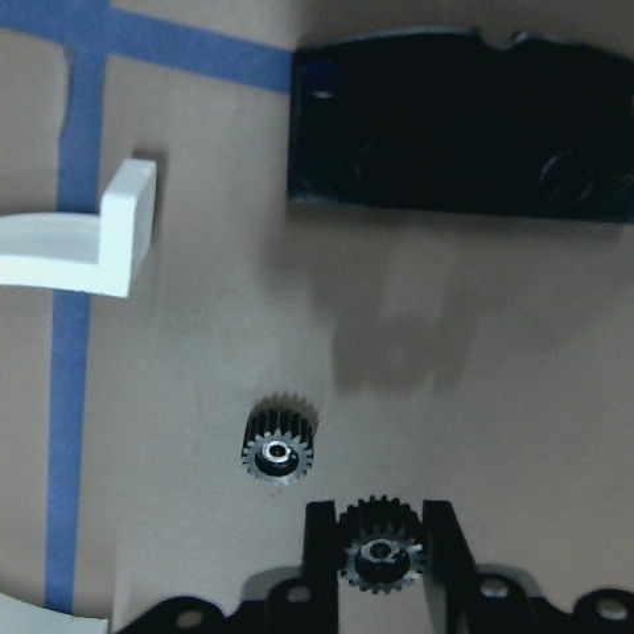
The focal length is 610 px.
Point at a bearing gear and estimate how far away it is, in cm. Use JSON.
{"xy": [382, 528], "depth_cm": 14.2}
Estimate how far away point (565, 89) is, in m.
0.135
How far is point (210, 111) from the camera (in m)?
0.144
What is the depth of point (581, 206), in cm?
14.7
